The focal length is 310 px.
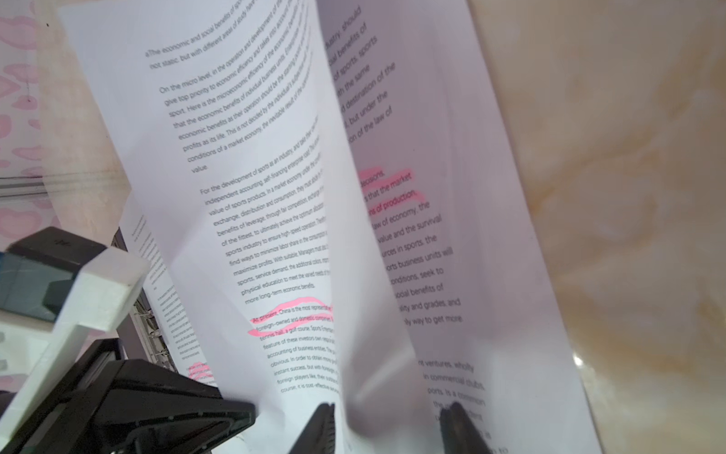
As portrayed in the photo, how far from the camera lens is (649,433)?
0.281 feet

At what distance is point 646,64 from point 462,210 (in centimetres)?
6.1

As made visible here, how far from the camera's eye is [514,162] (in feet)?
0.320

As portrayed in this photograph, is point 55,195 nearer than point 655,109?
No

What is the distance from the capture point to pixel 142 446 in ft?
0.581

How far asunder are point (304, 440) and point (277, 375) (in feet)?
0.486

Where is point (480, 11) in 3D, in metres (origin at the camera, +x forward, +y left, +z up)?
(0.096, -0.037, 0.063)

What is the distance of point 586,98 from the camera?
0.083 meters

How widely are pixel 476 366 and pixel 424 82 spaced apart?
0.106 metres

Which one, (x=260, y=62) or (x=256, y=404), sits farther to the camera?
(x=256, y=404)

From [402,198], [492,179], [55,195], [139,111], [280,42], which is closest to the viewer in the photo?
[492,179]

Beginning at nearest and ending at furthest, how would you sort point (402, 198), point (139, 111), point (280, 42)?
point (402, 198) → point (280, 42) → point (139, 111)

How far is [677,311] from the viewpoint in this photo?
7.7 centimetres

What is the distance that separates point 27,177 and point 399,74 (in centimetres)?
97.9

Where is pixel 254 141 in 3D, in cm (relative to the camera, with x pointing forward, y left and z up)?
(17.9, 6.0, 4.4)

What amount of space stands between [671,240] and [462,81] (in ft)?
0.245

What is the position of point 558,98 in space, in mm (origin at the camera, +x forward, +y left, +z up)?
(87, -57, 35)

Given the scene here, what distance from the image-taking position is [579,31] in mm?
81

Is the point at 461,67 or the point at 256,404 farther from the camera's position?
the point at 256,404

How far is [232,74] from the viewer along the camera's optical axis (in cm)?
17.8

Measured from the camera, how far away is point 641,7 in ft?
0.239

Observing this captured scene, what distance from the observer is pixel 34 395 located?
14.9cm

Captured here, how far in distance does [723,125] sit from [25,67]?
79.5cm
